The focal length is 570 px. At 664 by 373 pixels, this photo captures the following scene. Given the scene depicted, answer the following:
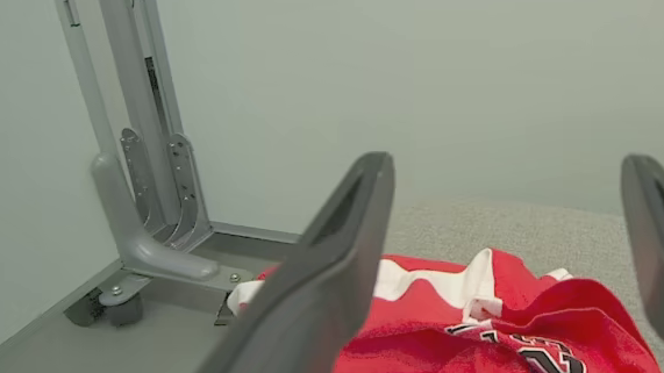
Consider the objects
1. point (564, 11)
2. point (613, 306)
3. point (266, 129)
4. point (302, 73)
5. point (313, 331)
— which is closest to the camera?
point (313, 331)

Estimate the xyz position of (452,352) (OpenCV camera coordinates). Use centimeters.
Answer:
(5.8, 8.1, 27.6)

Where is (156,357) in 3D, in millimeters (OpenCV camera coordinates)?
(-247, 249, 944)

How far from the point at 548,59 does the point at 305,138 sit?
1.322ft

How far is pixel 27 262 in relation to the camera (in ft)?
3.00

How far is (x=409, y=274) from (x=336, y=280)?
26.3 cm

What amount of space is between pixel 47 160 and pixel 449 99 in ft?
1.84

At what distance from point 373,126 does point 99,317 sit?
21.59 inches

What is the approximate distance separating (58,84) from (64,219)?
199 mm

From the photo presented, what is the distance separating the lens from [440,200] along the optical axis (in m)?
0.52

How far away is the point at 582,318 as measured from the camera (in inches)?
10.05

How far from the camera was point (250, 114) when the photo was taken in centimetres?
94.7

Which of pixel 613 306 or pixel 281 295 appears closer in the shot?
pixel 281 295

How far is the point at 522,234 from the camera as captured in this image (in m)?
0.43

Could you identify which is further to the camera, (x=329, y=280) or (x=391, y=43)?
(x=391, y=43)

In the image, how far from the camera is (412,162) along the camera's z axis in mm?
850

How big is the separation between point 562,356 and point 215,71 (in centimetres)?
78.9

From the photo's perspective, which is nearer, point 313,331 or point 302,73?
point 313,331

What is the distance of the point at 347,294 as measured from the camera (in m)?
0.08

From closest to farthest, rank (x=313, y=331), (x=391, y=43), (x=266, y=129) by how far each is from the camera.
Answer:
1. (x=313, y=331)
2. (x=391, y=43)
3. (x=266, y=129)

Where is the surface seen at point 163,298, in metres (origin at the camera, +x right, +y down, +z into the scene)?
(-0.265, 0.181, 1.046)

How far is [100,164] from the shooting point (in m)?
0.96

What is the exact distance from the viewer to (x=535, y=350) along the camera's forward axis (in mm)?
244
